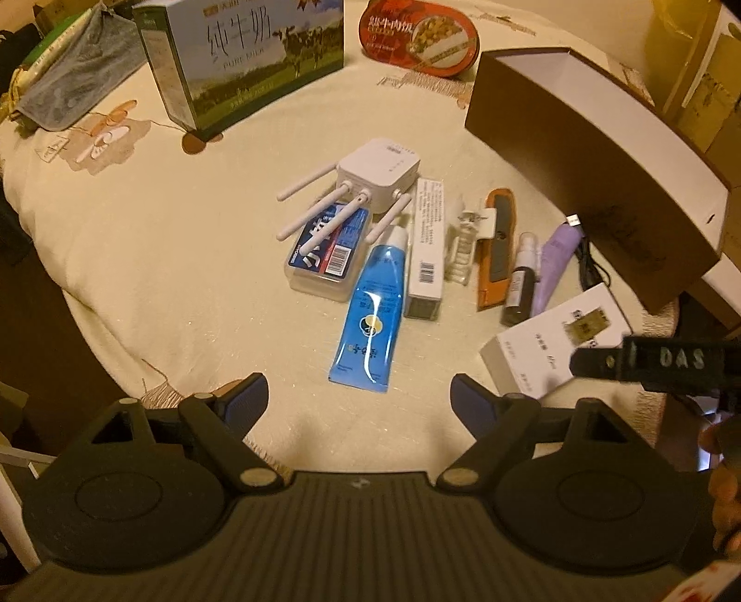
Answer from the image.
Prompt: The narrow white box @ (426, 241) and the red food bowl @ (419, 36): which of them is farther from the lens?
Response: It's the red food bowl.

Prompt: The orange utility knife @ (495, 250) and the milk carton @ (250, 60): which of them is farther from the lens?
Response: It's the milk carton.

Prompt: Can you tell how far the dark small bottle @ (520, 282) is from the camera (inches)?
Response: Its depth is about 10.9 inches.

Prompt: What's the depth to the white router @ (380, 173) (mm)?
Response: Approximately 307 millimetres.

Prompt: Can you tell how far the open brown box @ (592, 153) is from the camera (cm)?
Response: Roughly 27.3 centimetres from the viewpoint.

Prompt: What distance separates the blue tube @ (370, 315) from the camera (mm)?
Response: Around 281 millimetres.

